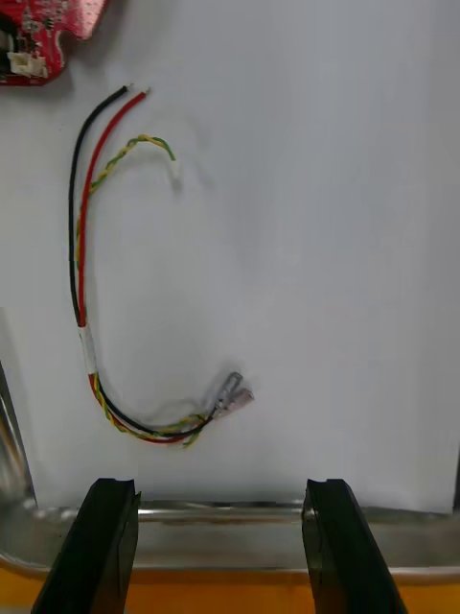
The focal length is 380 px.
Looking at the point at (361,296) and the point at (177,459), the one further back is the point at (177,459).
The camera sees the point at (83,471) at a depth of 0.197 metres.
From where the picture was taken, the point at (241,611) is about 0.196 metres away.
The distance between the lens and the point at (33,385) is 0.182 metres.
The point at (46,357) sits 0.176 metres from the camera.
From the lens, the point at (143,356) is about 0.172 metres away.
